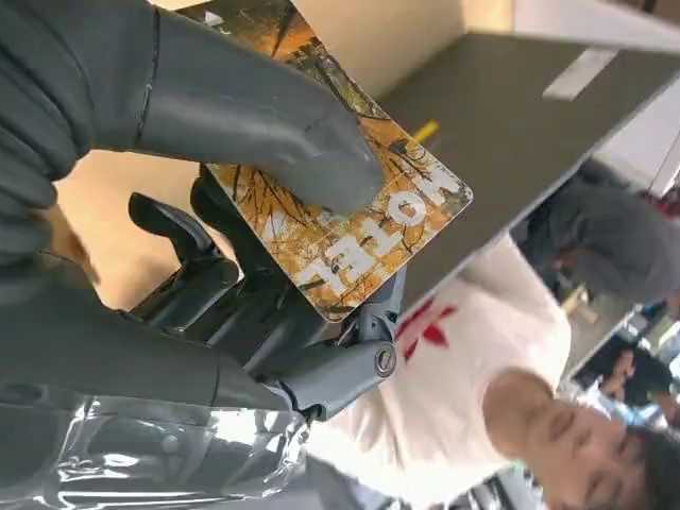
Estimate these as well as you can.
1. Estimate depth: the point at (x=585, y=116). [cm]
33.4cm
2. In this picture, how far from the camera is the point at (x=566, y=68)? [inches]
15.0in
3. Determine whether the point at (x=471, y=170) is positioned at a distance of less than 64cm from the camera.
yes
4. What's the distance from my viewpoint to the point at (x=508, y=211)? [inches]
12.1in
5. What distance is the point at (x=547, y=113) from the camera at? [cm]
35.5cm
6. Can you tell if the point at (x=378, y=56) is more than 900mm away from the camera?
no
